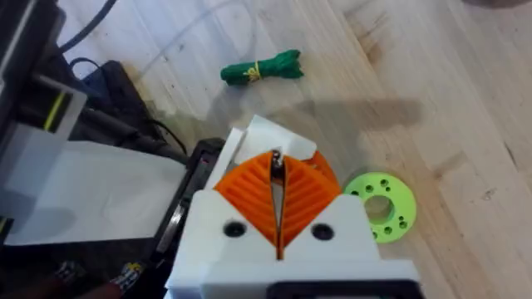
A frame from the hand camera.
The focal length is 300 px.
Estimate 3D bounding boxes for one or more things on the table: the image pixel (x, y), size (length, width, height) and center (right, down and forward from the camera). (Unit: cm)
green bundled cloth: [286, 64], [9.5, 3.2, 2.8], [-0.5, -9.7, 37.6] cm

